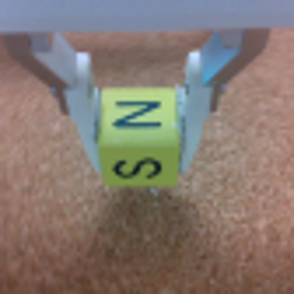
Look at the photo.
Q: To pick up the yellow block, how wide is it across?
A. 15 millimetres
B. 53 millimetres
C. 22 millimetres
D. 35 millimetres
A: D. 35 millimetres
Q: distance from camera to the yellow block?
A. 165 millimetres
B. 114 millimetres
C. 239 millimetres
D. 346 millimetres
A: A. 165 millimetres
